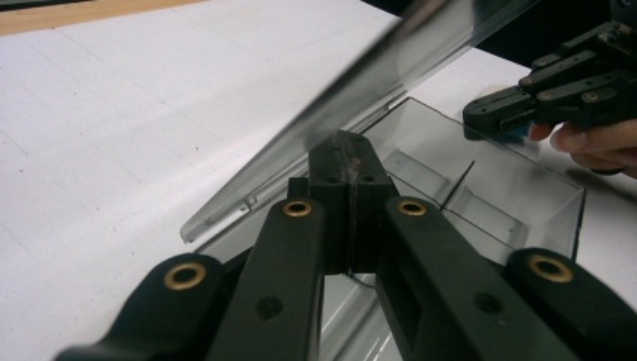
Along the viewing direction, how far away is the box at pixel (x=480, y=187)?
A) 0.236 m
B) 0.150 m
A)
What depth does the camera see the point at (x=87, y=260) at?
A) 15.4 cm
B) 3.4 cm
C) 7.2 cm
A)
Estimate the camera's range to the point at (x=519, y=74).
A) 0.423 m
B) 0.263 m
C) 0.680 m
A)
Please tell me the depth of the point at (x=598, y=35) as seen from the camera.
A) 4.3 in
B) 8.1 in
B)
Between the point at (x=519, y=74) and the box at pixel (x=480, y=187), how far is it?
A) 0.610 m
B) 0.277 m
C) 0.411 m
B)
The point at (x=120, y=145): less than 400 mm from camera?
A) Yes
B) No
A)
